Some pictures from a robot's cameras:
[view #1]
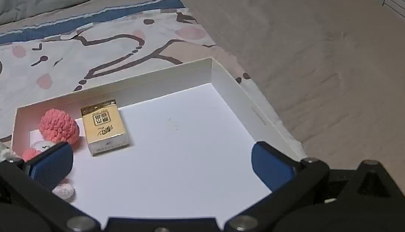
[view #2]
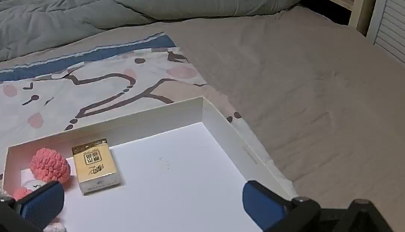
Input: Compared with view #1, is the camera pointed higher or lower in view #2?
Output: higher
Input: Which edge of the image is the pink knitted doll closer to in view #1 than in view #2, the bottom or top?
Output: top
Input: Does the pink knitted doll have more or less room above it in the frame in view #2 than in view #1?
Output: more
